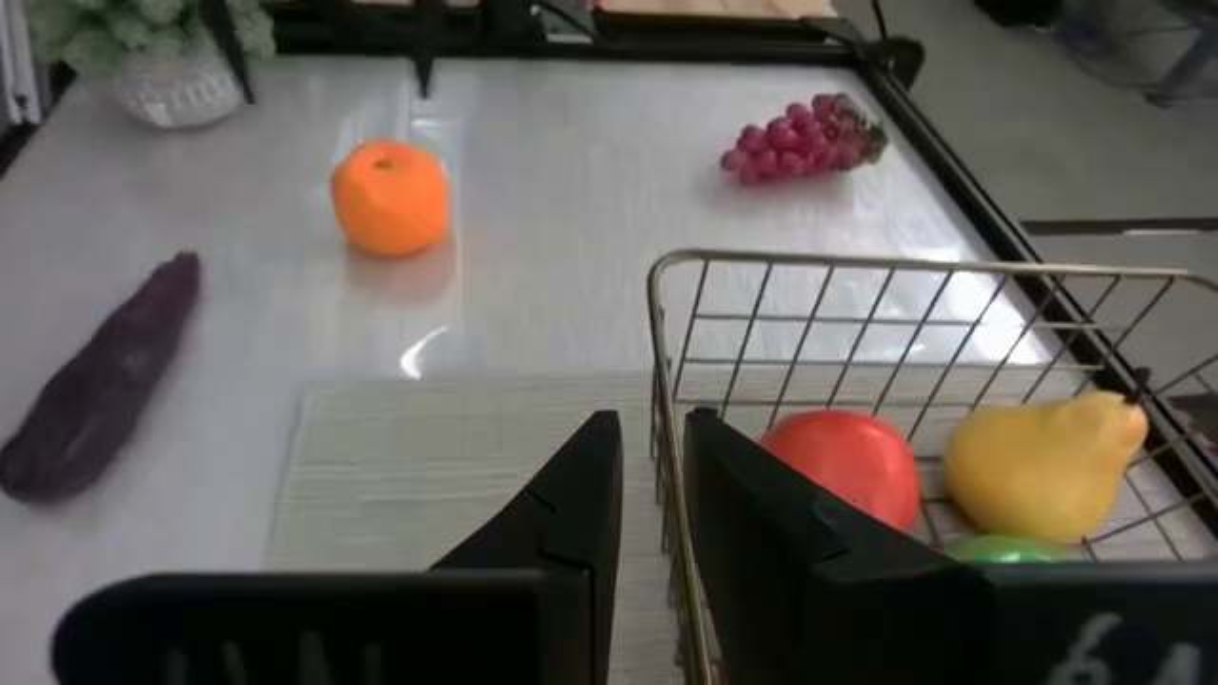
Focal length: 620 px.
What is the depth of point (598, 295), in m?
0.409
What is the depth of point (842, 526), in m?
0.066
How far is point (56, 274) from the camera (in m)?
0.375
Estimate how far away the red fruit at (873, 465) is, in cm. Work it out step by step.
Actual span ≈ 6.7 cm
Edge pixels: (789, 417), (922, 493)
Span in pixels = √((922 - 789)² + (493 - 417)²) = 153 px
Distance from the camera = focal length · actual span / span in pixels = 620 · 6.7 / 153 = 27.2 cm
